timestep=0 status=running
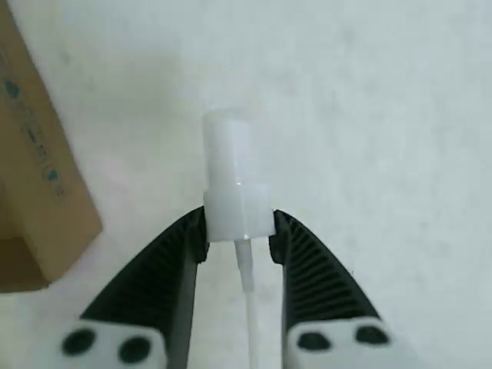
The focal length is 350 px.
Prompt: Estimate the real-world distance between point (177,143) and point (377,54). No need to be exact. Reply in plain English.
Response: Approximately 11 cm.

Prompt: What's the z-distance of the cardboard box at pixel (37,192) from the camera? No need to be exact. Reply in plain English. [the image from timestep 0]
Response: About 17 cm from the camera.

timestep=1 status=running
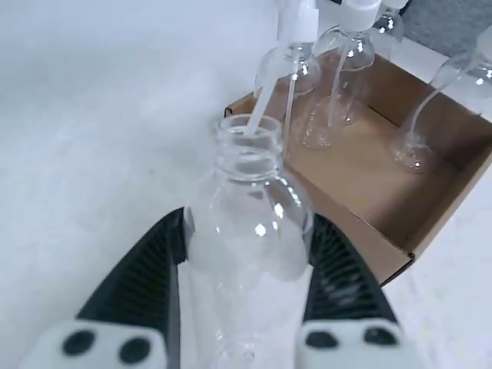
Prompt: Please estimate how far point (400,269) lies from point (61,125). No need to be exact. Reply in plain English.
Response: 29 cm

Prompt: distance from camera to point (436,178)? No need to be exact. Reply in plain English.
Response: 32 cm, roughly.

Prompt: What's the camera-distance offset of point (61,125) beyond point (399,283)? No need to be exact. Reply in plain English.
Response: 5 cm behind.

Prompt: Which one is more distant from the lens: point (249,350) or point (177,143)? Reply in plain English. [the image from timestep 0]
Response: Probably point (249,350).

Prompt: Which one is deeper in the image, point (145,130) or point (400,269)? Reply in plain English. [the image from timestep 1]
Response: Point (145,130), it's more distant.

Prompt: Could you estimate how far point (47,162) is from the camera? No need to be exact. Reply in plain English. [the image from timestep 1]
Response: About 28 cm.

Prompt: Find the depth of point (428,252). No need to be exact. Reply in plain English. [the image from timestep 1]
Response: Roughly 28 cm.

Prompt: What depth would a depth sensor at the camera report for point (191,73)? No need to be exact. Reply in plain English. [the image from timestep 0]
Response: It's about 18 cm away.

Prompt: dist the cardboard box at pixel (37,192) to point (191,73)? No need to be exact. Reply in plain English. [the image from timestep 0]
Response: Straight line: 9 cm.

